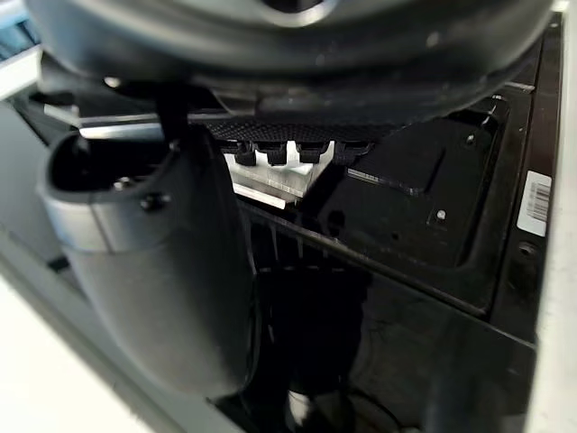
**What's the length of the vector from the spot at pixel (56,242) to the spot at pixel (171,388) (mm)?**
It's about 183 millimetres.

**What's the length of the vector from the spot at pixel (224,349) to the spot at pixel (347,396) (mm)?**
It's about 78 millimetres.

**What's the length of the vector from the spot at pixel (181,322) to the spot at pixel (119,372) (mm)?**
It's about 125 millimetres.

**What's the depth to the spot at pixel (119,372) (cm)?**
It's 14.8 centimetres away.

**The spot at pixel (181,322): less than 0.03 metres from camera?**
no

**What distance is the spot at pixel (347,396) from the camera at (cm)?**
Roughly 12.2 centimetres.

